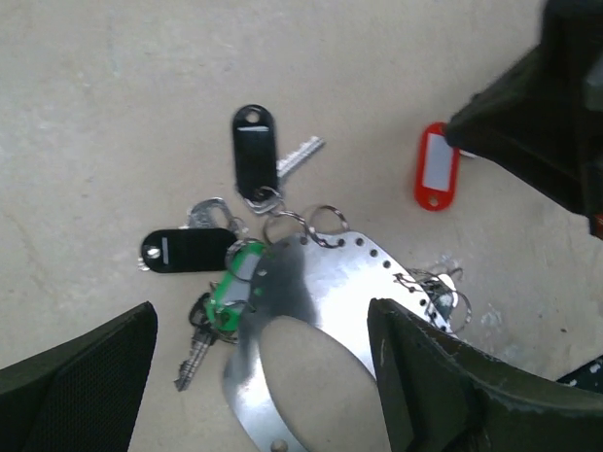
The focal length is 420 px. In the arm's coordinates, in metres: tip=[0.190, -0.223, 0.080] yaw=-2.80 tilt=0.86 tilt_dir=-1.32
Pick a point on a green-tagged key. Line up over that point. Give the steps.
Green-tagged key: pixel (230, 292)
Where the gripper would land: (259, 286)
Error right in the image ~ -0.015 m
Error up in the image ~ -0.002 m
Image right, in the arm's axes = (cos(yaw), sin(yaw)) = (cos(-2.80), sin(-2.80)) = (-0.942, -0.335)
Image up, in the arm's axes = (-sin(yaw), cos(yaw)) = (0.335, -0.942)
Move = error right * image right + error up * image up = -0.015 * (-0.942, -0.335) + (-0.002) * (0.335, -0.942) = (0.013, 0.007) m
Target = tip + move = (0.190, -0.223) + (0.013, 0.007) = (0.203, -0.216) m
Distance to move = sqrt(0.013**2 + 0.007**2) = 0.015 m
Lined up before moving (within 0.02 m)? 0.015 < 0.02, so yes
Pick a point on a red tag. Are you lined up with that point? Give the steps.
Red tag: pixel (437, 172)
Where the gripper would land: (259, 286)
Error right in the image ~ 0.094 m
Error up in the image ~ 0.060 m
Image right, in the arm's axes = (cos(yaw), sin(yaw)) = (cos(-2.80), sin(-2.80)) = (-0.942, -0.335)
Image up, in the arm's axes = (-sin(yaw), cos(yaw)) = (0.335, -0.942)
Move = error right * image right + error up * image up = 0.094 * (-0.942, -0.335) + 0.060 * (0.335, -0.942) = (-0.068, -0.088) m
Target = tip + move = (0.190, -0.223) + (-0.068, -0.088) = (0.122, -0.311) m
Distance to move = sqrt((-0.068)**2 + (-0.088)**2) = 0.111 m
Lined up (within 0.02 m)? 0.111 >= 0.02, so no
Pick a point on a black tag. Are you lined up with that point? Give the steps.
Black tag: pixel (179, 250)
Where the gripper would land: (259, 286)
Error right in the image ~ -0.040 m
Error up in the image ~ 0.019 m
Image right, in the arm's axes = (cos(yaw), sin(yaw)) = (cos(-2.80), sin(-2.80)) = (-0.942, -0.335)
Image up, in the arm's axes = (-sin(yaw), cos(yaw)) = (0.335, -0.942)
Move = error right * image right + error up * image up = -0.040 * (-0.942, -0.335) + 0.019 * (0.335, -0.942) = (0.044, -0.004) m
Target = tip + move = (0.190, -0.223) + (0.044, -0.004) = (0.234, -0.227) m
Distance to move = sqrt(0.044**2 + (-0.004)**2) = 0.044 m
Lined up (within 0.02 m)? 0.044 >= 0.02, so no
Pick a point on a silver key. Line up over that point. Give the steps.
Silver key: pixel (297, 157)
Where the gripper would land: (259, 286)
Error right in the image ~ 0.018 m
Error up in the image ~ 0.067 m
Image right, in the arm's axes = (cos(yaw), sin(yaw)) = (cos(-2.80), sin(-2.80)) = (-0.942, -0.335)
Image up, in the arm's axes = (-sin(yaw), cos(yaw)) = (0.335, -0.942)
Move = error right * image right + error up * image up = 0.018 * (-0.942, -0.335) + 0.067 * (0.335, -0.942) = (0.005, -0.069) m
Target = tip + move = (0.190, -0.223) + (0.005, -0.069) = (0.195, -0.292) m
Distance to move = sqrt(0.005**2 + (-0.069)**2) = 0.069 m
Lined up before moving (within 0.02 m)? 0.069 >= 0.02, so no
